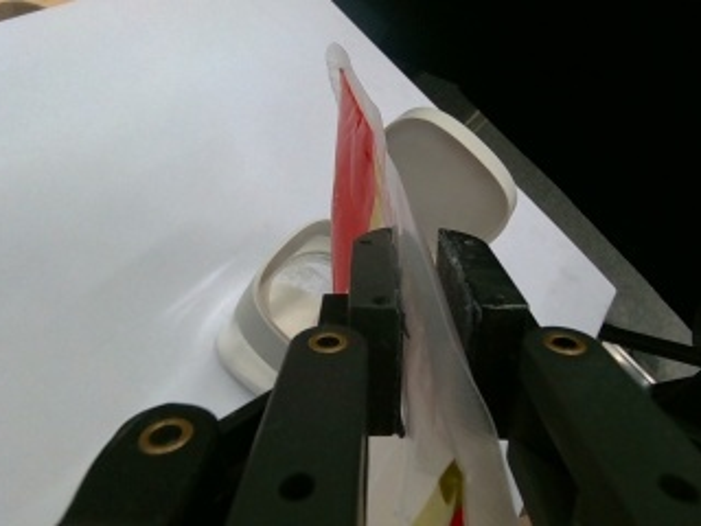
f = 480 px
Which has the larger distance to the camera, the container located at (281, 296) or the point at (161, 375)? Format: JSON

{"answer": "container located at (281, 296)"}

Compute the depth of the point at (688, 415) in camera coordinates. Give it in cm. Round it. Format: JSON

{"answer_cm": 47}

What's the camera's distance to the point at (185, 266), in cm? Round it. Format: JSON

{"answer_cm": 32}

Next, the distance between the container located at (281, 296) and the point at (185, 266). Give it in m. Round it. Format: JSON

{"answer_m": 0.07}

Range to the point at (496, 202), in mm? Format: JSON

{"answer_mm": 211}

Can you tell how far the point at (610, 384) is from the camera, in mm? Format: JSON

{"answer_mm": 63}

